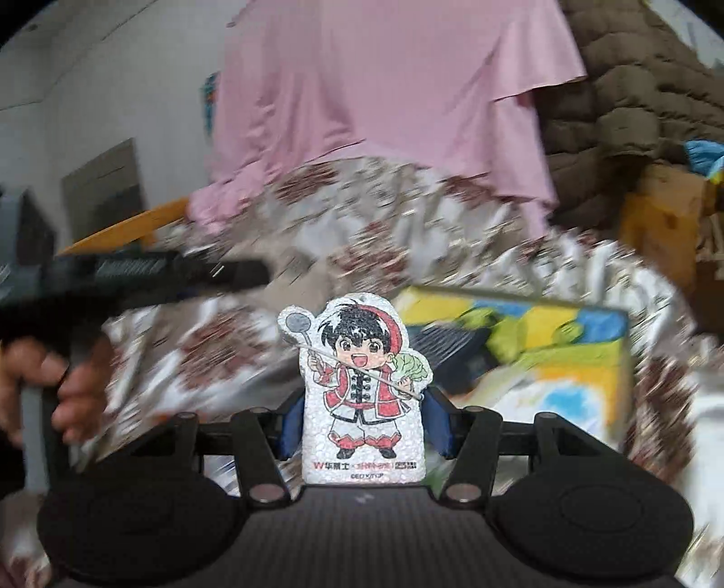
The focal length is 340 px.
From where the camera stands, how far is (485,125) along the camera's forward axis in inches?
31.98

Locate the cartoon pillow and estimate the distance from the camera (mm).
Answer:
(359, 393), 114 mm

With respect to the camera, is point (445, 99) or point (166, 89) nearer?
point (445, 99)

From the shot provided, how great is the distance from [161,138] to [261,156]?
0.664 metres

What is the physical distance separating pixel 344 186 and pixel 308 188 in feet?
0.269

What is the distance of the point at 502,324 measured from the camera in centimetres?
41.8

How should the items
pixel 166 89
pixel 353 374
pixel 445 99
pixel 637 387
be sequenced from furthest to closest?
pixel 166 89, pixel 445 99, pixel 637 387, pixel 353 374

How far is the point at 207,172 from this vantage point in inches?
47.07

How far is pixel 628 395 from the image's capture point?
0.725ft

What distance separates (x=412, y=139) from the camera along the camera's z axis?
2.948 ft

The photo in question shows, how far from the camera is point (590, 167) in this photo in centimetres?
51.0

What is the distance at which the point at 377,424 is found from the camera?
0.108 meters

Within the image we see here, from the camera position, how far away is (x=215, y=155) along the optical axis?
1.061 meters

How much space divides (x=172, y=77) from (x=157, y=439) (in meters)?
1.643

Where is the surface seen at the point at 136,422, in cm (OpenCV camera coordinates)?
(-28.2, 13.4, 32.6)

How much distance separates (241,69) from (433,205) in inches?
37.41

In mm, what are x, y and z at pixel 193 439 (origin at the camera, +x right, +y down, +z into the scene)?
(-43, 32, 72)

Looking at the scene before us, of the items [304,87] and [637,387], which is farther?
[304,87]
